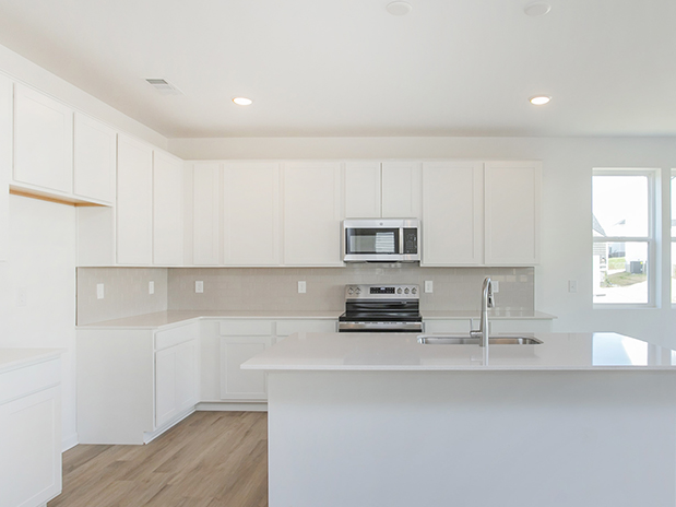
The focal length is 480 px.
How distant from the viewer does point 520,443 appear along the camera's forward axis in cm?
228

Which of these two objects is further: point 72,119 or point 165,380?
point 165,380

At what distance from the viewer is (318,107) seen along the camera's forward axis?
380 centimetres

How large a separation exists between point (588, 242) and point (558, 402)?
273 cm

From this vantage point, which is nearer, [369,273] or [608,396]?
[608,396]

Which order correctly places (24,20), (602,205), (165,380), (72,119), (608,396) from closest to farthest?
(608,396) → (24,20) → (72,119) → (165,380) → (602,205)

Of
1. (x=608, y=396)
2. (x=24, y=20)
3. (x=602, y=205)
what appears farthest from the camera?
(x=602, y=205)

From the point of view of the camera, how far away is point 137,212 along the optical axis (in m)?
3.93

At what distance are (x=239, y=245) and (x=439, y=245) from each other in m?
1.84

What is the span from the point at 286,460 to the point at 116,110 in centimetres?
314

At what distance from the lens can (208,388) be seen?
4403mm

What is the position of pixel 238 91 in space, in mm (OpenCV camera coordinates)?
(-688, -1151, 3494)

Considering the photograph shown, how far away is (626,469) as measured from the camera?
2210mm

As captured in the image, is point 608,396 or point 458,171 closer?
point 608,396

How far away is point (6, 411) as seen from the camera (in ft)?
7.99

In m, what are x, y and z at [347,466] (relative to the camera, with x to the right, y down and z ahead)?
(0.06, 1.05, 2.41)

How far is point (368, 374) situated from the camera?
238 centimetres

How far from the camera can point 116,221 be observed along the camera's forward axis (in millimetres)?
3686

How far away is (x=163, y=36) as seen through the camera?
2.68 m

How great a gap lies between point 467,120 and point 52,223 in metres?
3.21

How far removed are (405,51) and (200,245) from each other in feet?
9.01

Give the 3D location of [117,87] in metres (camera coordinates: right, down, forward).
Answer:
(-1.52, -1.16, 3.56)

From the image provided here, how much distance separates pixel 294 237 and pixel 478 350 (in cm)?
245
